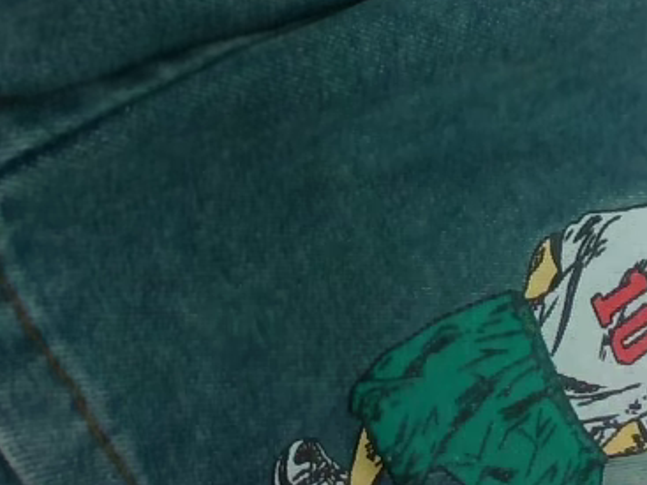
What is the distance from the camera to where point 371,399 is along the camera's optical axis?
21.6 cm

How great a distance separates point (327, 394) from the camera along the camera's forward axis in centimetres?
21.1

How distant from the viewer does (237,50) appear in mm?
202

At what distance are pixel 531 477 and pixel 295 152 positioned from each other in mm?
89

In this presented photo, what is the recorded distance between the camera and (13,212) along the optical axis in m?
0.174

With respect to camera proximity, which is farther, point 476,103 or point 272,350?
point 476,103

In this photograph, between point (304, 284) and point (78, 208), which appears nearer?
point (78, 208)

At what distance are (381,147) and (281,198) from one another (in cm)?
3.0

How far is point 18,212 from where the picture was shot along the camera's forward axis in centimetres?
17.5

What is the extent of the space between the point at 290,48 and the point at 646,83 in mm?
122

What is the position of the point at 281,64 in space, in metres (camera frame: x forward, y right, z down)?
(0.204, -0.008, -0.034)

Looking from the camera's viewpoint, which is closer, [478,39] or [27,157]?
[27,157]

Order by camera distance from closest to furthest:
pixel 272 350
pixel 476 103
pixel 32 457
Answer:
pixel 32 457 → pixel 272 350 → pixel 476 103

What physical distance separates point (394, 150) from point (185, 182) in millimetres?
55

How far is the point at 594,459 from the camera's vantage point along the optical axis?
0.250 metres

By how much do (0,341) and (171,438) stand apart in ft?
0.114

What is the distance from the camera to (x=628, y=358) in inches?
10.47

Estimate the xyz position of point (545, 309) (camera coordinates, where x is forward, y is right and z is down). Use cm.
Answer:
(25.3, 5.2, 1.6)

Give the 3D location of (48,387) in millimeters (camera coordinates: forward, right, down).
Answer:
(176, -45, 24)

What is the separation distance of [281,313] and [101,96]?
5.4 cm

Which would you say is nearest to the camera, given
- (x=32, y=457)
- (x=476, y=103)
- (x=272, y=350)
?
(x=32, y=457)

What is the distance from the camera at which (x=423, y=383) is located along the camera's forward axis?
0.225 metres

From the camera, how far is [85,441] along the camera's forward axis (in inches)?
6.99
